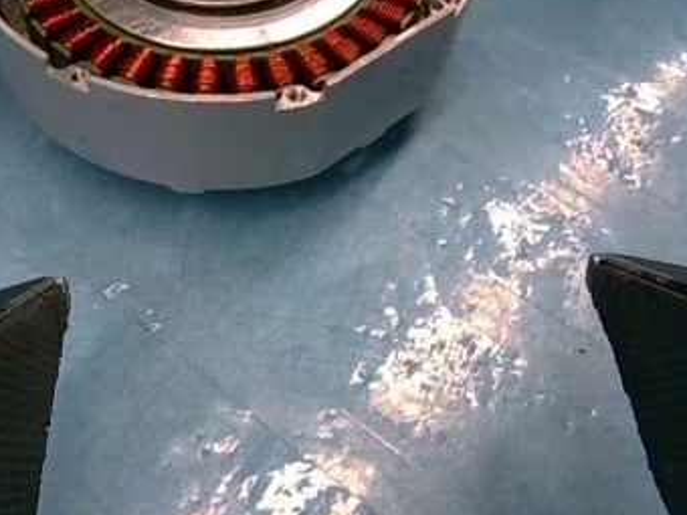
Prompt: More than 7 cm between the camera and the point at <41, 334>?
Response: yes

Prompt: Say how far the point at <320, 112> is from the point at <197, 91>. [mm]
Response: 20 mm

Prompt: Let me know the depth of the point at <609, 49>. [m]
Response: 0.172 m

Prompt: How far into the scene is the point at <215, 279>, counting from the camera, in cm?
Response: 13.4 cm

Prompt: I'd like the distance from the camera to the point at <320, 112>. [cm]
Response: 11.9 cm

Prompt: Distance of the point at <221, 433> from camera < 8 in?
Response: yes

